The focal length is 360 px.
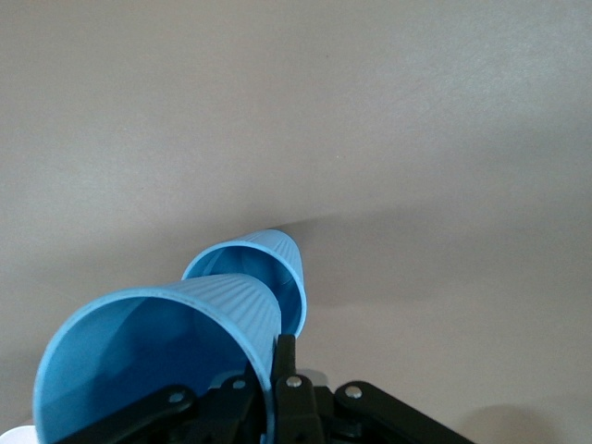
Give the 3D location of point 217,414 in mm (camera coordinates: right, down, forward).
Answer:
(-22, 52, 96)

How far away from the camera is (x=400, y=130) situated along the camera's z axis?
0.970ft

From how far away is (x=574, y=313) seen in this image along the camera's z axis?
31.2 centimetres

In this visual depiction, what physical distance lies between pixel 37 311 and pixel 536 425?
0.509 m

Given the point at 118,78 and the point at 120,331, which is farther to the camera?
the point at 118,78

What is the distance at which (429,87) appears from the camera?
0.286 meters

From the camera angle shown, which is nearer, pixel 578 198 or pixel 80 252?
pixel 578 198

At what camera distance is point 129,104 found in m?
0.313

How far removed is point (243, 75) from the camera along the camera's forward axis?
0.299m

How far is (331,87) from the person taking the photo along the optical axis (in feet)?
0.964

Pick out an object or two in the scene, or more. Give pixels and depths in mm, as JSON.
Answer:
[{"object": "standing cup", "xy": [264, 268], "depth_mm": 324}, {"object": "held cup", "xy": [158, 362], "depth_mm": 177}]

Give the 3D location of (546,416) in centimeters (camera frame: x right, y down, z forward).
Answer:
(23.4, 18.3, 33.6)

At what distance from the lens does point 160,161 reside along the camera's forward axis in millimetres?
321

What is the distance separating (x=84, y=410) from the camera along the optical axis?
0.453ft

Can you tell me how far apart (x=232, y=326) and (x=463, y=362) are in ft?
0.967

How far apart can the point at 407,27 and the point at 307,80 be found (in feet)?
0.287

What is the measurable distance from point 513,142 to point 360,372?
9.68 inches

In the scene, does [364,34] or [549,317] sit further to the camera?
[549,317]
